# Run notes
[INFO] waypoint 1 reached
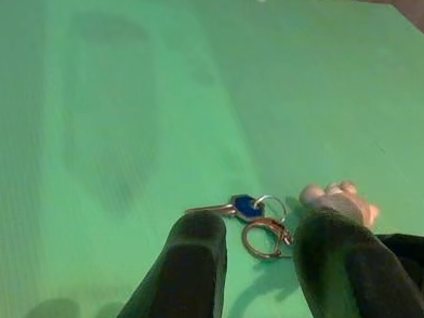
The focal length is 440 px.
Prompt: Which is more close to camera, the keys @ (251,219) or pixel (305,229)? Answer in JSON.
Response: {"estimate": "pixel (305,229)"}

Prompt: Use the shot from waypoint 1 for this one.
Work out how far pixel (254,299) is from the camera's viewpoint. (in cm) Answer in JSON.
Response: {"estimate_cm": 20.6}

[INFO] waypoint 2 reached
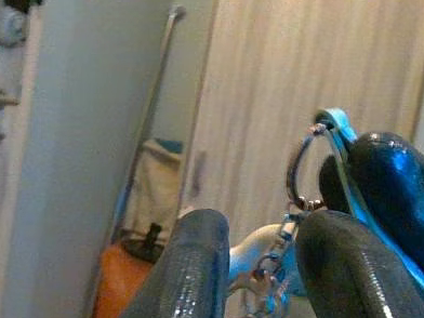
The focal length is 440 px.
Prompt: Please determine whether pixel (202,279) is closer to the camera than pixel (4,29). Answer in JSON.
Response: {"estimate": true}

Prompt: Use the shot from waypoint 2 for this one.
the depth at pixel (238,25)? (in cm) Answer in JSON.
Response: {"estimate_cm": 109.3}

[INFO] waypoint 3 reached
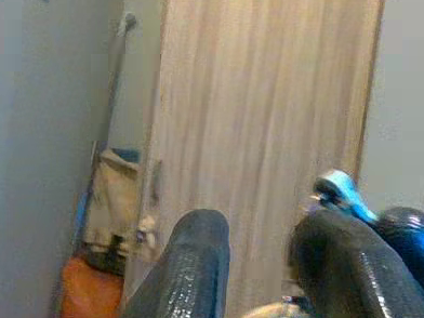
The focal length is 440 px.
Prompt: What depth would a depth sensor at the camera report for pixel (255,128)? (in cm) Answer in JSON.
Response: {"estimate_cm": 99.8}

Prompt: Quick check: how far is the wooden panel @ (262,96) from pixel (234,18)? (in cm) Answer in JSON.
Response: {"estimate_cm": 20.4}

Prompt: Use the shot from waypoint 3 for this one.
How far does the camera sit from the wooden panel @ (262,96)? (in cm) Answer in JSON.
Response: {"estimate_cm": 100.1}

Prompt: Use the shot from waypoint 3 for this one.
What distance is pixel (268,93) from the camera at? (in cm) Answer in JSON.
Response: {"estimate_cm": 99.5}

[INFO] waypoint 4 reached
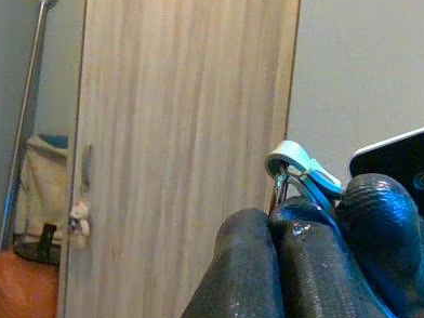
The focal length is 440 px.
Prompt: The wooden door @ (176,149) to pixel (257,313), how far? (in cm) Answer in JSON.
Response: {"estimate_cm": 96.7}

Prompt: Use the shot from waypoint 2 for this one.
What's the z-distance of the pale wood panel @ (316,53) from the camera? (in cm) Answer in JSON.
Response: {"estimate_cm": 98.2}

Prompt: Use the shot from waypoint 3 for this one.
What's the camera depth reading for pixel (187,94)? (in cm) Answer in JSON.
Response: {"estimate_cm": 108.7}

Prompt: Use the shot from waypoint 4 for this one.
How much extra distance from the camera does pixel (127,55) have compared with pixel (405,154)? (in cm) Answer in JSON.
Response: {"estimate_cm": 89.1}

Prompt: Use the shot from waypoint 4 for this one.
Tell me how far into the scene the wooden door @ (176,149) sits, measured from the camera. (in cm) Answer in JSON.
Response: {"estimate_cm": 102.2}

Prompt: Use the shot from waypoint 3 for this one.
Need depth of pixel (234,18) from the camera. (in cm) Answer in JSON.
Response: {"estimate_cm": 105.7}

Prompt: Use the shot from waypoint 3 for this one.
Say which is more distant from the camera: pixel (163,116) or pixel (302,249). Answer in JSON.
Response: {"estimate": "pixel (163,116)"}

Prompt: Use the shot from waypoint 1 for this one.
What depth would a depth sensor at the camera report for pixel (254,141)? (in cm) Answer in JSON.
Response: {"estimate_cm": 28.8}

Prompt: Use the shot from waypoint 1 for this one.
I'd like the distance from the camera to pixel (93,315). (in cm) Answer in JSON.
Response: {"estimate_cm": 17.8}

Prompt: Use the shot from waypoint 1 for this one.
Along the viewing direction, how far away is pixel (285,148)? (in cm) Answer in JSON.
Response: {"estimate_cm": 29.4}

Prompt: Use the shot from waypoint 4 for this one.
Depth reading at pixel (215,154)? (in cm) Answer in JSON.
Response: {"estimate_cm": 99.0}

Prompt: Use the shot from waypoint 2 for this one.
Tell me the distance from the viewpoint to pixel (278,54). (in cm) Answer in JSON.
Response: {"estimate_cm": 102.8}

